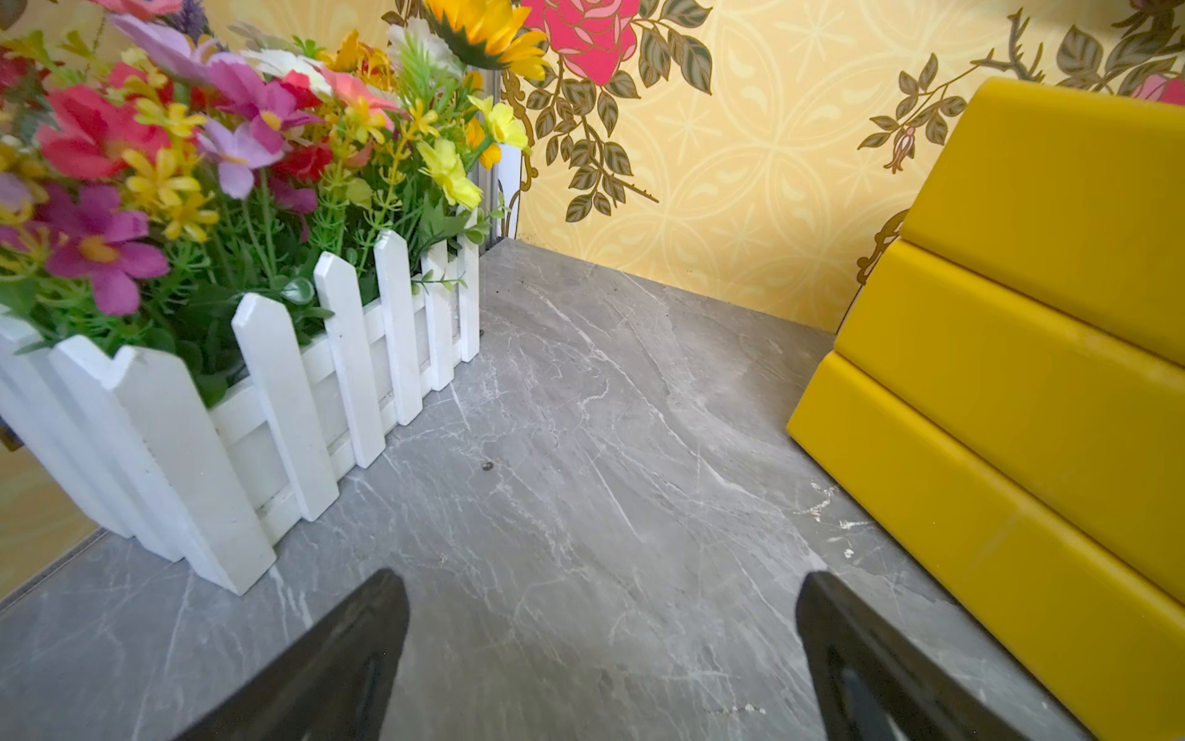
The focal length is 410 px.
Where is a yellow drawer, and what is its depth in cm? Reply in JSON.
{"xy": [1076, 613], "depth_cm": 19.0}
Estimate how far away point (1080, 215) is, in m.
0.167
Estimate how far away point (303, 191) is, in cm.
17.5
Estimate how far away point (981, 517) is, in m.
0.215
